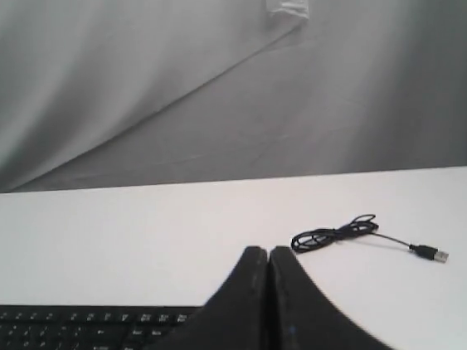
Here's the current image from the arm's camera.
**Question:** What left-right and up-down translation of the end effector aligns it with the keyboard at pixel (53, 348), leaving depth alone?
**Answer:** left by 7.8 inches, then down by 8.4 inches

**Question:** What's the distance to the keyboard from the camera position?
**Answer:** roughly 15.5 inches

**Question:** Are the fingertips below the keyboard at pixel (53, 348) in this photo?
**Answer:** no

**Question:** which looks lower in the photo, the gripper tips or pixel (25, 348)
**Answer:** pixel (25, 348)

